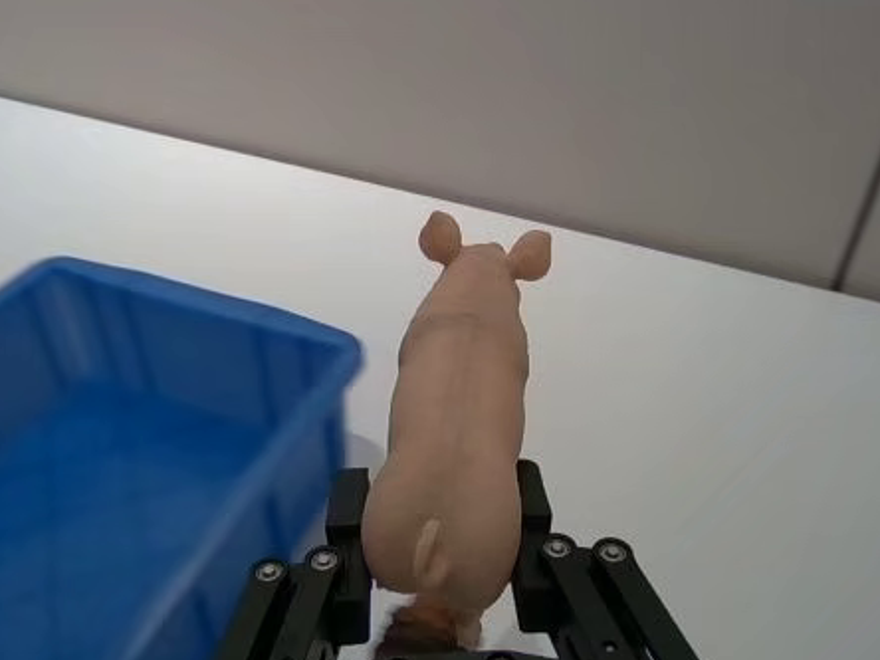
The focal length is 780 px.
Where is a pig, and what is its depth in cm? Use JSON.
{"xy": [454, 389], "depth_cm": 16.2}
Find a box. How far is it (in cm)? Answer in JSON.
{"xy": [80, 292], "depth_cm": 38.0}
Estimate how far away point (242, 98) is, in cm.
62.4
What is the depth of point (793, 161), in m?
0.466
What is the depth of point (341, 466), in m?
0.356
